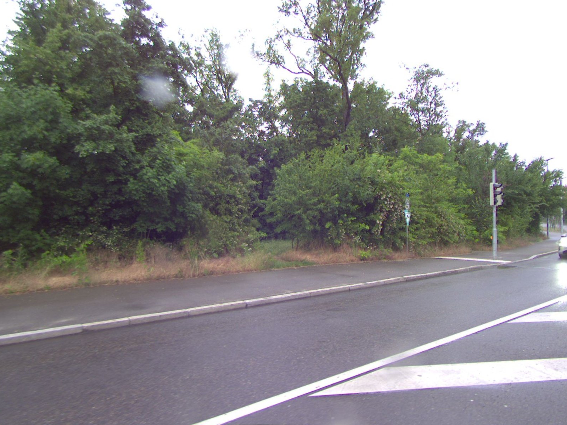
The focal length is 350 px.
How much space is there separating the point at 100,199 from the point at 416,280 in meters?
9.59

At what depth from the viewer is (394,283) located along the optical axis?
9008 mm

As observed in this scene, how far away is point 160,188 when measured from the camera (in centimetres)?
1075

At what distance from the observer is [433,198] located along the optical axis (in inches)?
731

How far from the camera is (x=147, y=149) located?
36.0 ft

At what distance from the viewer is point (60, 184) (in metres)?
11.1

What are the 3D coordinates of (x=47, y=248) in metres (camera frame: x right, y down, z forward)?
(-7.04, 1.04, 10.06)

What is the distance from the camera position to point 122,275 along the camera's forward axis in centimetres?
942

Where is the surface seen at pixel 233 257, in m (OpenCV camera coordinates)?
(-1.75, 1.50, 11.92)

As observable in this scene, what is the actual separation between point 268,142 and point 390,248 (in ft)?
46.3

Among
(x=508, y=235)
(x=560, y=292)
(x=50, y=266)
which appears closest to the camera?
(x=560, y=292)

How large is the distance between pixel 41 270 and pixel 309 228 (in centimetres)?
1049

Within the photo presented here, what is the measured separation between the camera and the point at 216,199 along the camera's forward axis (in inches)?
515

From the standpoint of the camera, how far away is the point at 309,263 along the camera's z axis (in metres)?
13.2

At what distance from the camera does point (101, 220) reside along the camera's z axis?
11.7 metres

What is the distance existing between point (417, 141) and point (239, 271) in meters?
24.6

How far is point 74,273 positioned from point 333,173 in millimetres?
9950

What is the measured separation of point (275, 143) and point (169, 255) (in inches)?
675

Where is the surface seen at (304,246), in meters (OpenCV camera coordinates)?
(0.95, 1.51, 16.18)

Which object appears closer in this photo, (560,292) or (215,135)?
(560,292)

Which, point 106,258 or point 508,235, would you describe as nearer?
point 106,258

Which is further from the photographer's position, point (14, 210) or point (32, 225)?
point (32, 225)

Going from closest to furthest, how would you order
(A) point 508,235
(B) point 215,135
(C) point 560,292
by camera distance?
1. (C) point 560,292
2. (B) point 215,135
3. (A) point 508,235
